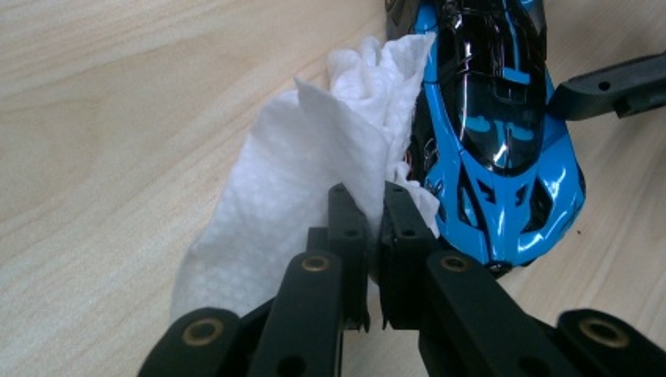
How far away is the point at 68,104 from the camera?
0.107m

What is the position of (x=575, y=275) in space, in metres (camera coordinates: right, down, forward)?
(0.099, 0.035, 0.138)

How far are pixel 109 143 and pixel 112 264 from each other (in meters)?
0.038

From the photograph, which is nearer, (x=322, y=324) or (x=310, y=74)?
(x=322, y=324)

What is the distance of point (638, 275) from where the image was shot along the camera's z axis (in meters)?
0.147

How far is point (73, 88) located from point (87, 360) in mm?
82

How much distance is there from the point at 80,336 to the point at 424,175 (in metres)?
0.108

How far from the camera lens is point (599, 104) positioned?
0.374 feet

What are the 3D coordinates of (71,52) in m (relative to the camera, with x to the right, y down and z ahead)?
(-0.087, -0.046, 0.113)

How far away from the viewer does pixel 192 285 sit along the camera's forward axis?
8.9 centimetres

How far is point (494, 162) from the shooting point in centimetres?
11.5

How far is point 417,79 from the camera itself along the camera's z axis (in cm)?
11.0

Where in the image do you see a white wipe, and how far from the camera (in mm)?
(314, 165), 95 mm

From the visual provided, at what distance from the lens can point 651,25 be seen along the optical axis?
0.217 metres

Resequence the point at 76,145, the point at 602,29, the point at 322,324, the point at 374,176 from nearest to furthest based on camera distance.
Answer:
1. the point at 322,324
2. the point at 374,176
3. the point at 76,145
4. the point at 602,29

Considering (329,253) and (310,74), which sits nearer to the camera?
(329,253)

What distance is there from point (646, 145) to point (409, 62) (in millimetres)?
156

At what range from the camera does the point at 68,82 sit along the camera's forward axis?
10.9 cm
